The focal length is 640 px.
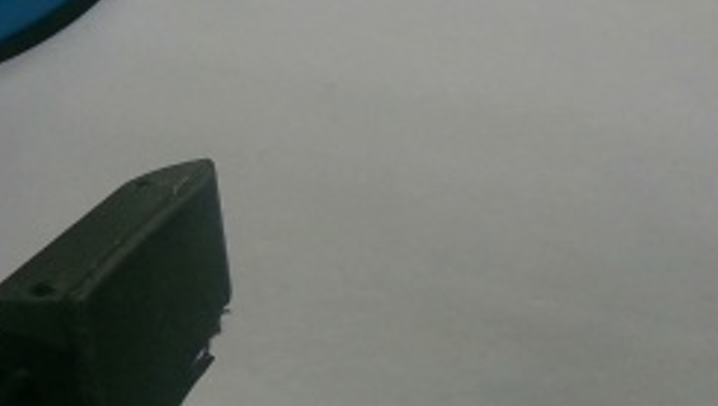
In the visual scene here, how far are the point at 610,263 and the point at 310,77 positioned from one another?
0.111 metres

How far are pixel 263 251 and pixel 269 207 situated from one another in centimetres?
1.4

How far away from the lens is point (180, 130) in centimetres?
20.8

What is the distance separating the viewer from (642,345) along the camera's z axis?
0.483ft

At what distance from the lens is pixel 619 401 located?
14.2cm

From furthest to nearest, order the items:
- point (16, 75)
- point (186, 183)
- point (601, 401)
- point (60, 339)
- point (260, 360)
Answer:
point (16, 75) > point (260, 360) > point (601, 401) > point (186, 183) > point (60, 339)

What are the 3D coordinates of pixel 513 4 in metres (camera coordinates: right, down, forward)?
(0.054, -0.069, 0.217)

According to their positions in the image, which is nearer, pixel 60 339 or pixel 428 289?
pixel 60 339

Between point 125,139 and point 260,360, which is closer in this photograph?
point 260,360

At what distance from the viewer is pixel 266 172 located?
0.636 ft

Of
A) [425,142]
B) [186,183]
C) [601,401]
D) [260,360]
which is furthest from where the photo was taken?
[425,142]

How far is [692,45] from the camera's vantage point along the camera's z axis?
0.641ft

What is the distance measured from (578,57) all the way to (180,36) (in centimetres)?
13.7

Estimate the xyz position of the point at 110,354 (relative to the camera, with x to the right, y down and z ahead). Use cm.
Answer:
(-2.6, 1.6, 7.2)

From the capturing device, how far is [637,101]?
0.187 m

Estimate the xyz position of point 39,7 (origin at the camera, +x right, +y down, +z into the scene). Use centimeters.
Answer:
(-10.9, -6.8, 23.6)

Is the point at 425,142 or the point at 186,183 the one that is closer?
the point at 186,183

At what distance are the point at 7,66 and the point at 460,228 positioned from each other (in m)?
0.170

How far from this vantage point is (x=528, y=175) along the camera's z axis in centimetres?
17.9

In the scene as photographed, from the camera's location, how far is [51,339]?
69mm

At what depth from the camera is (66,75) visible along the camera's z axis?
0.755 feet

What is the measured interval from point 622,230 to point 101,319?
135mm
